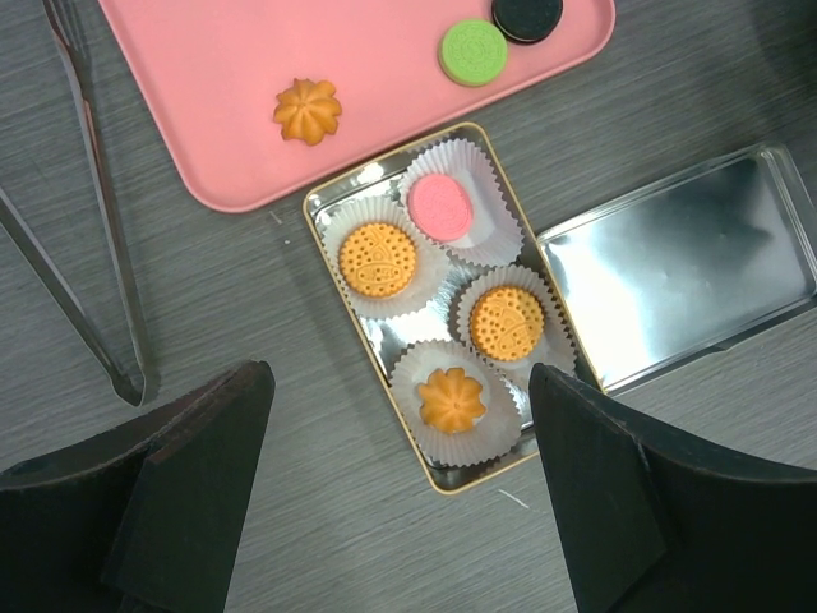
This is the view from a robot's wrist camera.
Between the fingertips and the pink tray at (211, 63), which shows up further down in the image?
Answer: The fingertips are further down in the image.
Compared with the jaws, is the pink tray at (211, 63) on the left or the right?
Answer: For the pink tray at (211, 63), it's left.
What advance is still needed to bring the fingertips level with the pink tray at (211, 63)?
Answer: Estimated 9.9 inches.
